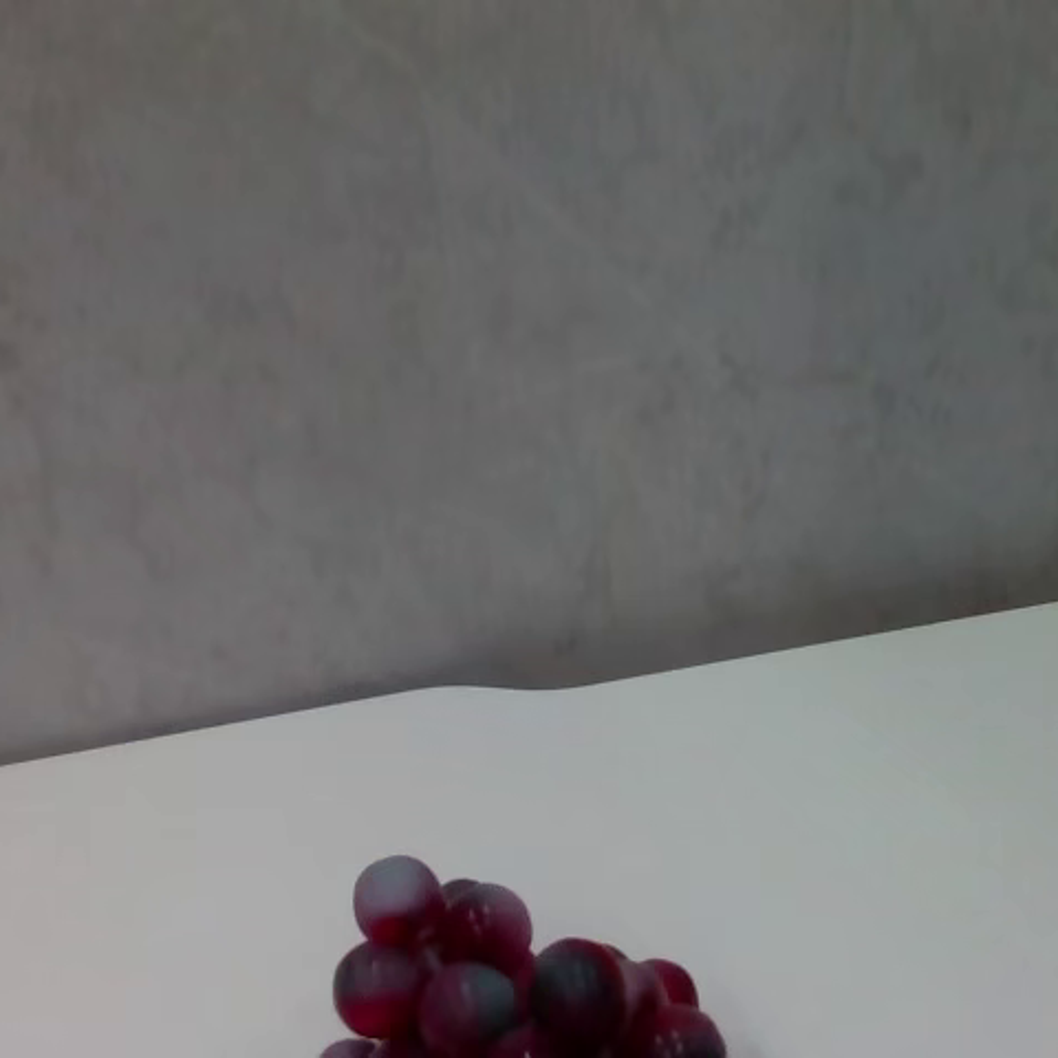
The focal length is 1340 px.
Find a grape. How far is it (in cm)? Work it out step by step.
Pixel: (505, 992)
Edge pixels: (419, 1022), (515, 990)
Size in the image = √((515 − 419)² + (1022 − 990)²) = 101 px
Actual size ≈ 1.8 cm
Depth = focal length × actual size / size in the image = 1340 × 1.8 / 101 = 23.9 cm
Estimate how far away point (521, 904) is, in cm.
25.9
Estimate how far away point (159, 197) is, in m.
0.454
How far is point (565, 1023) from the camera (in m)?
0.225
